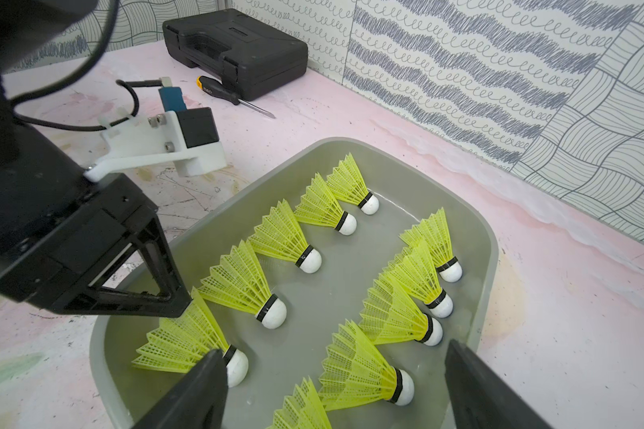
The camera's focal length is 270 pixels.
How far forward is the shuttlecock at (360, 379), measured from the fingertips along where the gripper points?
Approximately 2.6 inches.
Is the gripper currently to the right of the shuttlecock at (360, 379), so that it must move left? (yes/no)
No.
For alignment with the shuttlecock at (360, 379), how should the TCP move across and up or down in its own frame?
Right: 0.7 inches / down: 4.5 inches.
